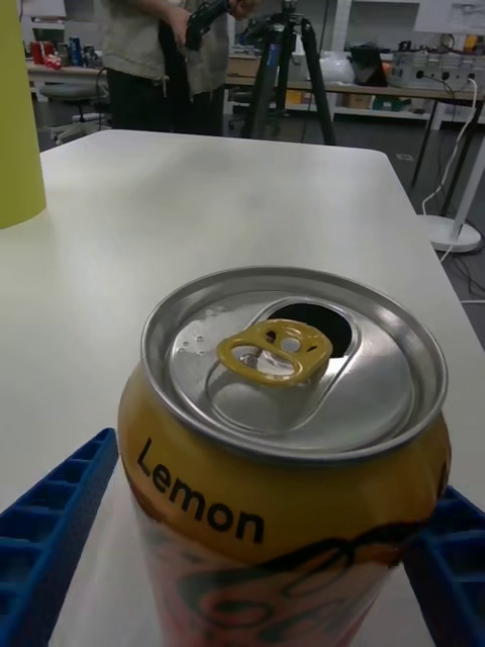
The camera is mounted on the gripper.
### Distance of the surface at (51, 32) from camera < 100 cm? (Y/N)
N.

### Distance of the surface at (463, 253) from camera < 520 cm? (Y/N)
Y.

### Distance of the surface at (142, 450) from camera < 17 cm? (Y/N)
Y.

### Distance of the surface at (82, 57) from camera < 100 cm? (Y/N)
N.

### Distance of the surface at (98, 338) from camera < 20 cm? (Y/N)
N.

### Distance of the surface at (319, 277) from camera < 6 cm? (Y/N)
N.

